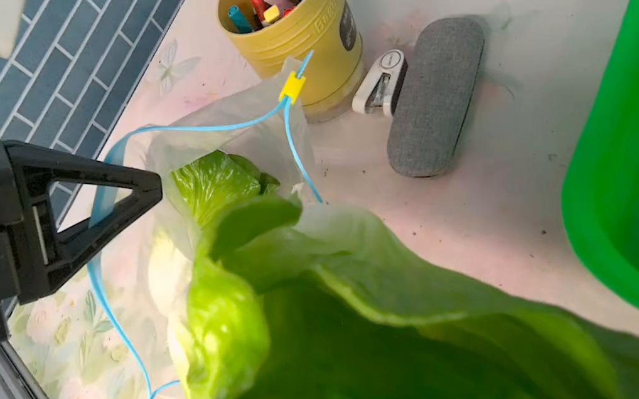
**Question:** 1000 mm — is the point at 424,58 closer than that to the camera?
[1] Yes
[2] No
**Answer:** 1

**Question:** The point at 606,146 is how far from the camera?
[1] 1341 mm
[2] 309 mm
[3] 643 mm
**Answer:** 2

**Question:** What's the distance to the point at 12,233 from the camera position?
[1] 85 mm
[2] 49 mm
[3] 259 mm
[4] 148 mm
**Answer:** 4

